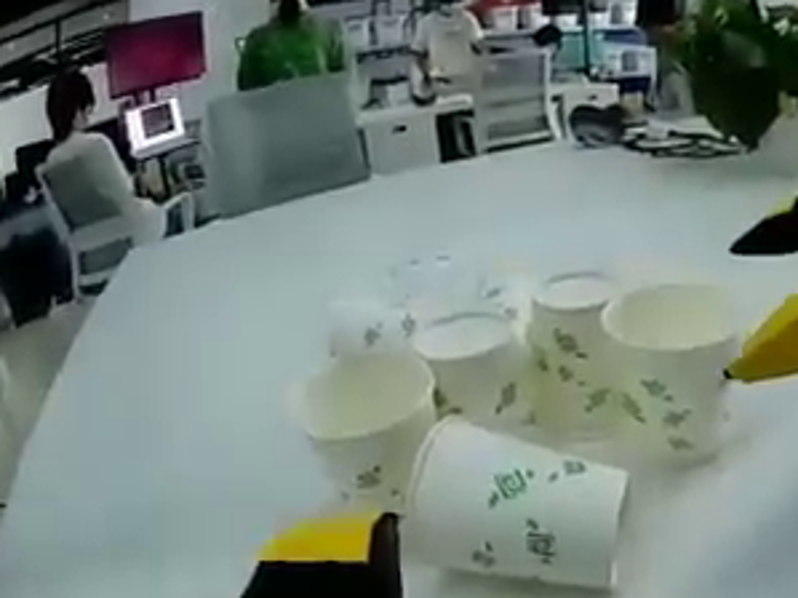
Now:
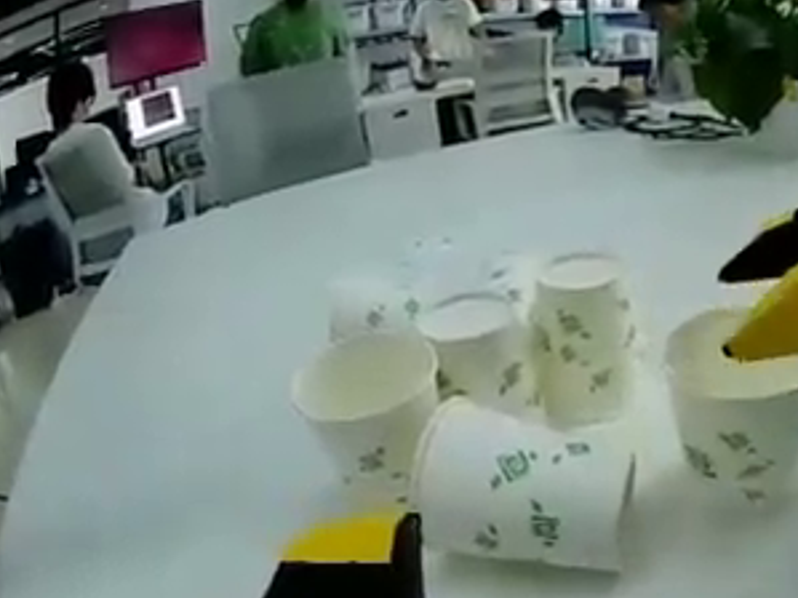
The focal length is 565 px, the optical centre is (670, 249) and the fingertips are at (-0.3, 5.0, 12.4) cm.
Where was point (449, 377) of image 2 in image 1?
[446, 396]
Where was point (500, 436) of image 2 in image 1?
[496, 455]
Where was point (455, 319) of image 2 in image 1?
[451, 337]
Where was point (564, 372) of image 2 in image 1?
[560, 391]
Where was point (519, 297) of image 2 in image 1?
[515, 316]
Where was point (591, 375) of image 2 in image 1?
[587, 394]
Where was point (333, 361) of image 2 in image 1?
[330, 379]
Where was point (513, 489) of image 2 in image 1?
[510, 507]
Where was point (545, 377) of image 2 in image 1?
[542, 396]
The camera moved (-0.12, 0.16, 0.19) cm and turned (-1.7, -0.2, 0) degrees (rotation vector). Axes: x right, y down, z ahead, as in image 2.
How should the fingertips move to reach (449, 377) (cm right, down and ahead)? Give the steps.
In image 1: (446, 396)
Lens distortion: too large to triangulate
Depth by eye ≈ 25.4 cm
Right of the camera ≈ -10.7 cm
Down from the camera ≈ 6.2 cm
From the fingertips = (right, down, depth) - fingertips = (-10.7, 6.2, 25.4) - (-0.3, 5.0, 12.4) = (-10.4, 1.2, 13.0) cm
Would the fingertips close on that exact spot? no
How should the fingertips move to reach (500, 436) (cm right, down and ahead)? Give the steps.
In image 1: (496, 455)
Lens distortion: too large to triangulate
Depth by eye ≈ 21.5 cm
Right of the camera ≈ -7.0 cm
Down from the camera ≈ 7.7 cm
From the fingertips = (right, down, depth) - fingertips = (-7.0, 7.7, 21.5) - (-0.3, 5.0, 12.4) = (-6.7, 2.7, 9.1) cm
Would the fingertips close on that exact spot? no
